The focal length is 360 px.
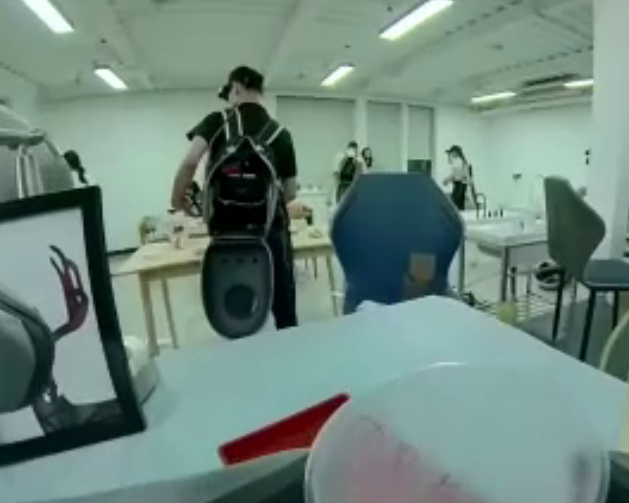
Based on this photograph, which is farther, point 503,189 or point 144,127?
point 144,127

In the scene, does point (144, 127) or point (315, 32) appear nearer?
point (315, 32)

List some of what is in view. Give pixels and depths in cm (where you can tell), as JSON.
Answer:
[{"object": "tray", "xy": [284, 430], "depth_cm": 25.5}, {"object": "cup", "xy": [446, 463]}]

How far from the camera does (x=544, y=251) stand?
5.469 feet

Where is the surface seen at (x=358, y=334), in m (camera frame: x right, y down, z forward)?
(0.047, 0.096, 0.413)

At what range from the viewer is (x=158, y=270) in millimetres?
1944

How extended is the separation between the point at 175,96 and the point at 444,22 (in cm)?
433.6

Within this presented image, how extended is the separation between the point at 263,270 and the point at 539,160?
4672 mm

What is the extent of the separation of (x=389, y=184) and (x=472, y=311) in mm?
832

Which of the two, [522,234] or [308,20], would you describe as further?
[308,20]

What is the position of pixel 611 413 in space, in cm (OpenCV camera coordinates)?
(21.2, 12.5, 18.9)

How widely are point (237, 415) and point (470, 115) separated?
5.497 metres

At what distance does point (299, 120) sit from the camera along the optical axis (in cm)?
584.4

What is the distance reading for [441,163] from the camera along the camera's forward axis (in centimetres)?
511.9

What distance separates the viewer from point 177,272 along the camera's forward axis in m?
1.967

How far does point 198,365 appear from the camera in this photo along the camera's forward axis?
0.397 meters

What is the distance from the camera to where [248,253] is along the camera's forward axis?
1.571 metres

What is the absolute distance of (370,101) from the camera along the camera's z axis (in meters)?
5.340
